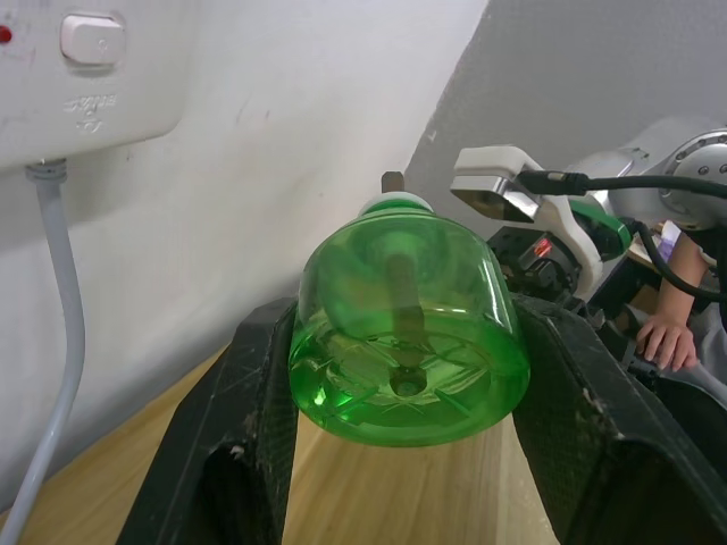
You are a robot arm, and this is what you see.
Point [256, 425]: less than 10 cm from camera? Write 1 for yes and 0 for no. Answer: 1
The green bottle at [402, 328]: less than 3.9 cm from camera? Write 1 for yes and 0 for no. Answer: 0
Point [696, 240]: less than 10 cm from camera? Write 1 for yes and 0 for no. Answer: 0
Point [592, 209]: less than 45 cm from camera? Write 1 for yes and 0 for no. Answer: 1
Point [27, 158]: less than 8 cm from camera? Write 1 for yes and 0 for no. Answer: 0
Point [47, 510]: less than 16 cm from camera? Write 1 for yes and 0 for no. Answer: 0
